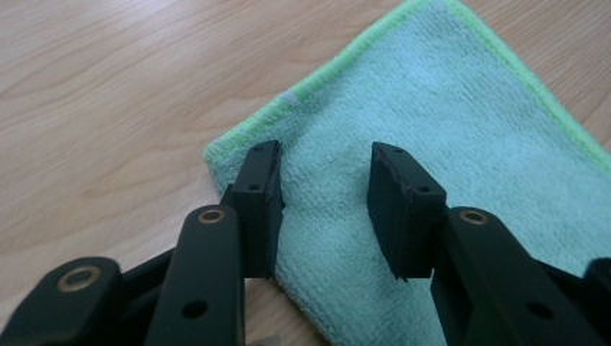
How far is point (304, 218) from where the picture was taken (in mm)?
99

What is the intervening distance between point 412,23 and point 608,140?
94 millimetres

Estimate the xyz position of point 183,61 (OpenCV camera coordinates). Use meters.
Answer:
(-0.050, -0.046, 0.129)

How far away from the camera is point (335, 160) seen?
0.106 m

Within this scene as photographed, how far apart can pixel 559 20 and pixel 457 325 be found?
16.7cm

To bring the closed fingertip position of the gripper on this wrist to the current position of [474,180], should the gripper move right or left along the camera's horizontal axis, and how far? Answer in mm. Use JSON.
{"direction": "right", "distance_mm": 48}

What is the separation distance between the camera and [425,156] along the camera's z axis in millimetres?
110

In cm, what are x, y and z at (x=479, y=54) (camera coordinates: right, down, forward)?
(7.4, -5.0, 13.1)

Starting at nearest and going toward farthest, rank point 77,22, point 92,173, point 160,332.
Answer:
point 160,332, point 92,173, point 77,22

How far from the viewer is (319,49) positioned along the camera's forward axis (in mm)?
136

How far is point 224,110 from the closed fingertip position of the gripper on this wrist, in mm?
53

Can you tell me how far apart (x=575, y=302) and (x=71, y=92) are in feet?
0.543

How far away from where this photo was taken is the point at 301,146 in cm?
10.7

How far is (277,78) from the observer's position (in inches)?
5.08

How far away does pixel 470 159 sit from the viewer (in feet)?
0.363

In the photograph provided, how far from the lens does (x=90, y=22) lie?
133mm

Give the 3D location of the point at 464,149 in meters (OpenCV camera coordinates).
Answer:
(0.058, -0.008, 0.113)

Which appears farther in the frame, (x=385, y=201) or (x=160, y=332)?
(x=385, y=201)

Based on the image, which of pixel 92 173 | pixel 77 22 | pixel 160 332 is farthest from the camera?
pixel 77 22

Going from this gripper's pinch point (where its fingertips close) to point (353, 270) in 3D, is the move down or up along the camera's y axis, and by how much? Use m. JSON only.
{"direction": "down", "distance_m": 0.023}

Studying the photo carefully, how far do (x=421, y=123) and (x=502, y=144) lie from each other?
0.031m

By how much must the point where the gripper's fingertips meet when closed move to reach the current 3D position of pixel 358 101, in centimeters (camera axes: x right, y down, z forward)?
(1.0, -3.3, 0.5)

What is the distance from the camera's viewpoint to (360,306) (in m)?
0.089

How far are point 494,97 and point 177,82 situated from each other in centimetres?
12.7

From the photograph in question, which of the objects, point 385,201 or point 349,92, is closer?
point 385,201

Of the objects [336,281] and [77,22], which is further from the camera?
[77,22]

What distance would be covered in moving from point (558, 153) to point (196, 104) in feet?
0.454
